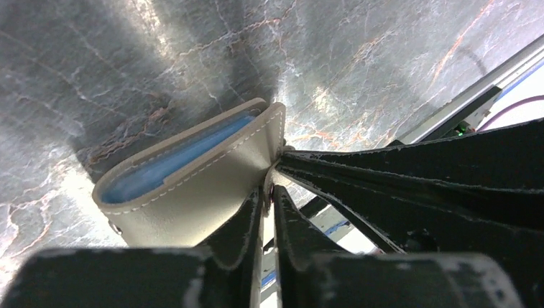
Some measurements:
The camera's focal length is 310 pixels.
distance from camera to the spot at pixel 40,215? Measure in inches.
~4.0 inches

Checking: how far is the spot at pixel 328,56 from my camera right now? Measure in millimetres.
~141 millimetres

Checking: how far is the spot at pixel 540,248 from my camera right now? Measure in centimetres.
~6.3 centimetres

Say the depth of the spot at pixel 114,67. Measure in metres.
~0.086 metres

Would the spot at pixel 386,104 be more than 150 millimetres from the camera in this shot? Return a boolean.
True

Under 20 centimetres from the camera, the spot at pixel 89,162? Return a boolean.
True

